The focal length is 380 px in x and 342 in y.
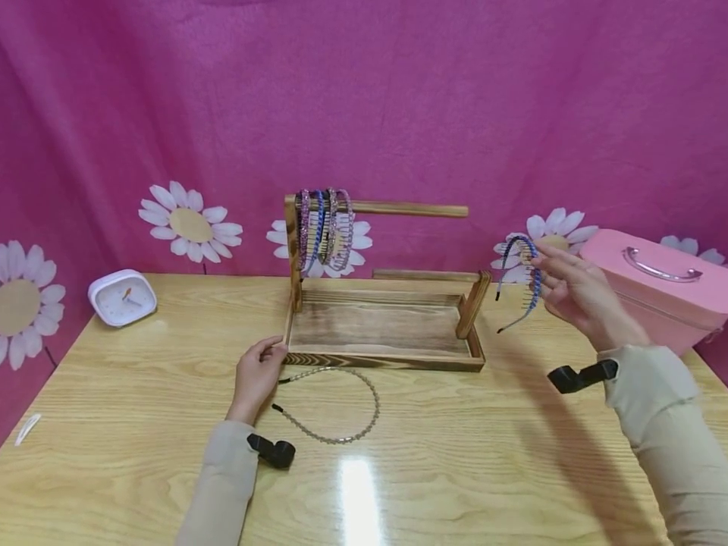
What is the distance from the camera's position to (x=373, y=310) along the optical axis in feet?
2.204

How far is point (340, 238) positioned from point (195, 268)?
366 mm

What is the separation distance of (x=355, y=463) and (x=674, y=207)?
2.114 ft

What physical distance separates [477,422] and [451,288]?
26.3cm

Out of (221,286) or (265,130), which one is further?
(221,286)

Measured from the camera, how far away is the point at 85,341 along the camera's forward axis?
57.3 centimetres

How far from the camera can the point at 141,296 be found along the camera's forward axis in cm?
59.6

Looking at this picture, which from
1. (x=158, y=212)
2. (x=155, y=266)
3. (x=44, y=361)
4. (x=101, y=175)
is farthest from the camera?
(x=155, y=266)

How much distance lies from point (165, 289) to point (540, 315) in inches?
26.87

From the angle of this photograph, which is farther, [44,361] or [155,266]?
[155,266]

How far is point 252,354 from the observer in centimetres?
52.1

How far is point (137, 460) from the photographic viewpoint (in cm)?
44.1

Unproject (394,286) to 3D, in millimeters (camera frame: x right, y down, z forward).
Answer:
(55, 27, 718)

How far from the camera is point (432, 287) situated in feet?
2.350

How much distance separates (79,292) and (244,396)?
0.353 m

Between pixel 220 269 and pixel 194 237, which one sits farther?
pixel 220 269

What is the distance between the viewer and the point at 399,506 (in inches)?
17.39

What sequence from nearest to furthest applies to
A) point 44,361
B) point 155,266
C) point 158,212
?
point 44,361, point 158,212, point 155,266

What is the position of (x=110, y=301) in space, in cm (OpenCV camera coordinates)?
(-41.0, 5.2, 57.1)

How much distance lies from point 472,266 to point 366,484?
448 mm

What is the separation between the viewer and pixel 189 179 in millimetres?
553

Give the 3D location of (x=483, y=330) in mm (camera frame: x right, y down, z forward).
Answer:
(200, 107, 669)

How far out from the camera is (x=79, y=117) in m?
0.484
